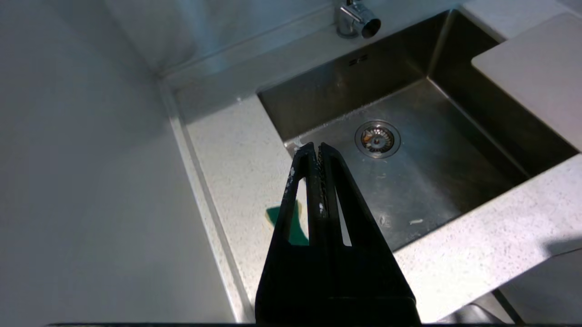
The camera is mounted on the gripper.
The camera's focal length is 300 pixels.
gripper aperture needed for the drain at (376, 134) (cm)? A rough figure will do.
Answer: 11 centimetres or so.
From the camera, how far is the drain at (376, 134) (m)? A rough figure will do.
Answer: About 0.77 metres.
